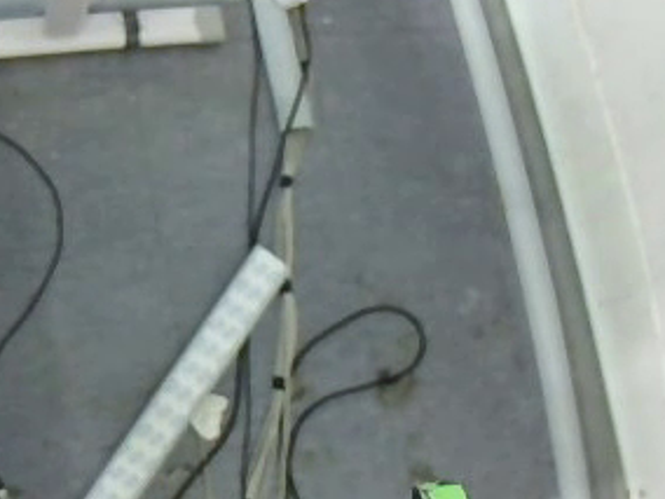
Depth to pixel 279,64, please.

The depth is 53.1 in.

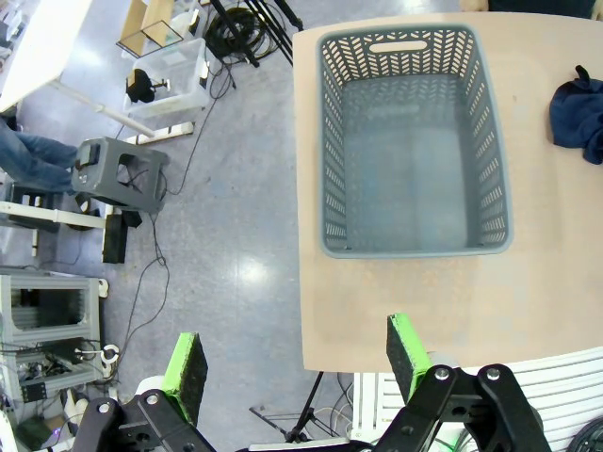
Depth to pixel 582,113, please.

The depth is 15.0 in.

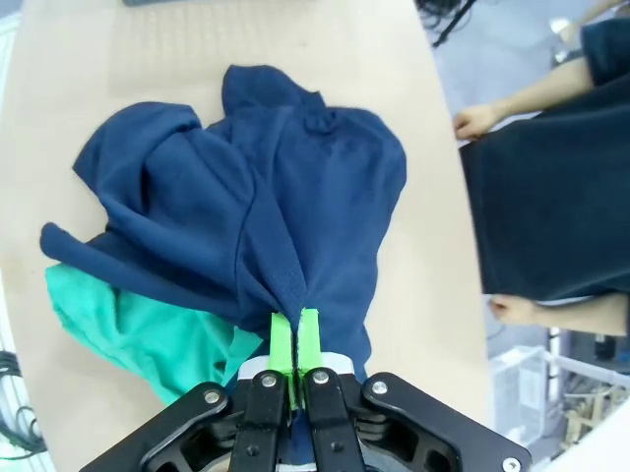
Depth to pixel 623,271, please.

The depth is 14.6 in.

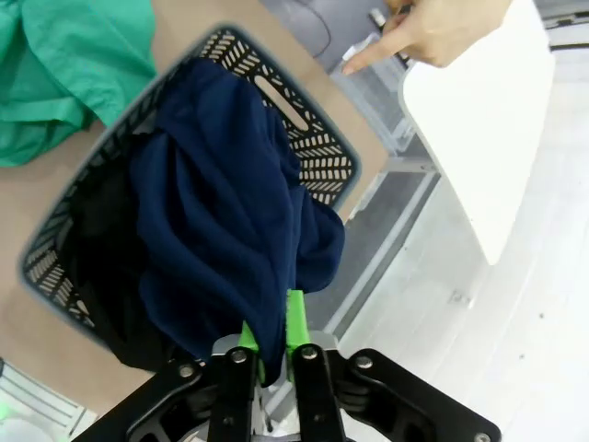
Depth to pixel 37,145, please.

The depth is 11.1 in.

